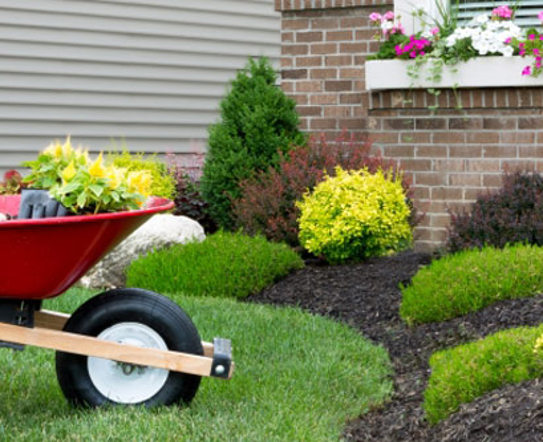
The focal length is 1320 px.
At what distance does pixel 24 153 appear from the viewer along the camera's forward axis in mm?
12840

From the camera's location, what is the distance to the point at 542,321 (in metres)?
5.77

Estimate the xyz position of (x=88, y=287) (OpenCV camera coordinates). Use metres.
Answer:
(-1.15, 0.41, 8.21)

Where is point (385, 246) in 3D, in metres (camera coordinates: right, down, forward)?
(0.69, 0.15, 8.02)

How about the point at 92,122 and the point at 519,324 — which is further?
the point at 92,122

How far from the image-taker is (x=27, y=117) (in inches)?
506

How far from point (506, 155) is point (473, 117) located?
0.34 metres

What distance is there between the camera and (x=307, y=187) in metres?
8.32

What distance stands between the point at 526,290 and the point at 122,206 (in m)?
2.49

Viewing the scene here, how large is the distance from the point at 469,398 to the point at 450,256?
97.8 inches

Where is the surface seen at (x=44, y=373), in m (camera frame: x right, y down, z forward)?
(-0.92, 0.62, 5.30)

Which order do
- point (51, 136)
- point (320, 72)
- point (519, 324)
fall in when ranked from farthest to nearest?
point (51, 136) → point (320, 72) → point (519, 324)

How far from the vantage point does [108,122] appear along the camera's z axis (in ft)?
44.0

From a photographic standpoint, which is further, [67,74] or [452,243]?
[67,74]

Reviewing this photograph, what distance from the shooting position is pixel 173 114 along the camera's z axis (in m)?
14.0

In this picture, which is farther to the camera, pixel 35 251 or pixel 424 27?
pixel 424 27

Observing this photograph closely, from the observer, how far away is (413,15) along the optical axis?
8.77 meters

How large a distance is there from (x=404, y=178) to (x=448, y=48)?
37.1 inches

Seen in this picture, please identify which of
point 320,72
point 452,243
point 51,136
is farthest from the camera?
point 51,136

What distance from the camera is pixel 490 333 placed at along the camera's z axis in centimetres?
582

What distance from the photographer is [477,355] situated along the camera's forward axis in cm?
477

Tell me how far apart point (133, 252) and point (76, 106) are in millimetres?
4944

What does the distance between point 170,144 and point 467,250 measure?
7137 mm
